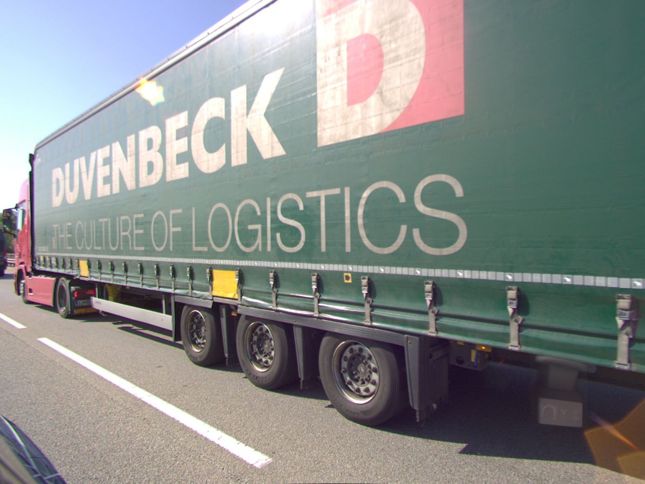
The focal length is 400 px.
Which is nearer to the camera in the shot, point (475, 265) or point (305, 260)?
point (475, 265)

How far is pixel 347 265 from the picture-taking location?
10.6 ft

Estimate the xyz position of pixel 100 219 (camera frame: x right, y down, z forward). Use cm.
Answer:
(-389, -39, 724)

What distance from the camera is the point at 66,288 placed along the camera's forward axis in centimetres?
899

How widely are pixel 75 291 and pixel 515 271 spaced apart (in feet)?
28.7

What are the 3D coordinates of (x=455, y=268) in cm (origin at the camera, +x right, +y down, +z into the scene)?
(87, 17, 260)

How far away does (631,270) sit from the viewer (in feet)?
6.49

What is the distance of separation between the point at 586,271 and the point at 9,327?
9.57 metres

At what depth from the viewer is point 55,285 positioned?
9357 millimetres

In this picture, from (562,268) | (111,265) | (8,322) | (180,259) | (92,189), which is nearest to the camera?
(562,268)

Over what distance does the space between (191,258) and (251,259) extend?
1172 millimetres

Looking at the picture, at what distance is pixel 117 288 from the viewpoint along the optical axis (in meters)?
7.61

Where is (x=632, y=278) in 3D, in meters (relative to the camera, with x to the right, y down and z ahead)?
(1.58, 0.18, 1.98)

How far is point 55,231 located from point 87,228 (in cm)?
224

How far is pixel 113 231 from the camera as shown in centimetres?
696

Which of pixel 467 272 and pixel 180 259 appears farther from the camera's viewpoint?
pixel 180 259

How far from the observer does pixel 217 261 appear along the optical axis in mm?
4638

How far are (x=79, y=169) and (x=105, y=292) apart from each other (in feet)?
8.28

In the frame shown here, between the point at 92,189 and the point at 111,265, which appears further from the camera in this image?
the point at 92,189

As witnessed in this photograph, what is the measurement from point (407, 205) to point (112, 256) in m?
5.97

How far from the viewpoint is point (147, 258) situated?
19.7 feet

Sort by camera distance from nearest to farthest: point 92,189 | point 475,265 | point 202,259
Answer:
point 475,265 → point 202,259 → point 92,189

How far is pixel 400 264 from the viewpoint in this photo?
2.89m
